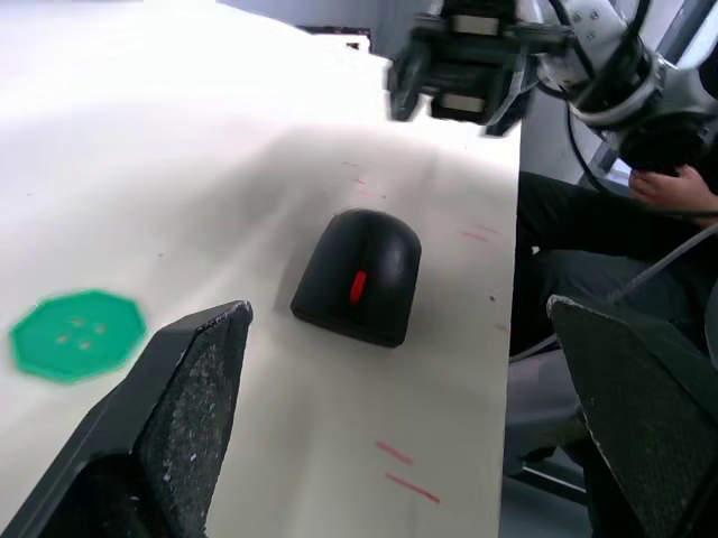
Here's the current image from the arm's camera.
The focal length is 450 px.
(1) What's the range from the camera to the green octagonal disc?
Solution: 17.8 centimeters
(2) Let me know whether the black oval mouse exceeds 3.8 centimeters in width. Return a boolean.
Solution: true
